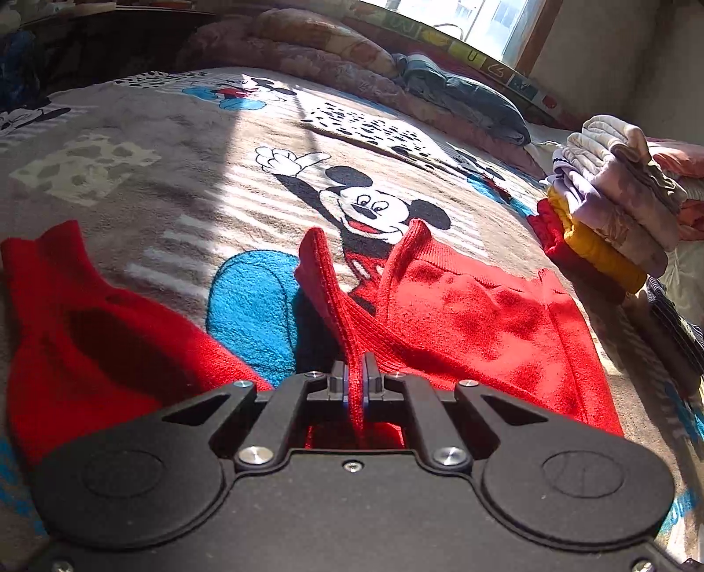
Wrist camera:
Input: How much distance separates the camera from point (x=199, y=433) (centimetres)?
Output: 6.5 centimetres
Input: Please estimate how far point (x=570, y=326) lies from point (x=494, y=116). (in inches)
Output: 43.9 inches
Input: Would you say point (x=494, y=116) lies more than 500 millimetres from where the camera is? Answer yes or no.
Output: yes
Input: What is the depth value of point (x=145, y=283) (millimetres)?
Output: 168 millimetres
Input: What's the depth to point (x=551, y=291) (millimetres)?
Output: 310 millimetres
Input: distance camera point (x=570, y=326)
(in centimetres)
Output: 26.1 centimetres
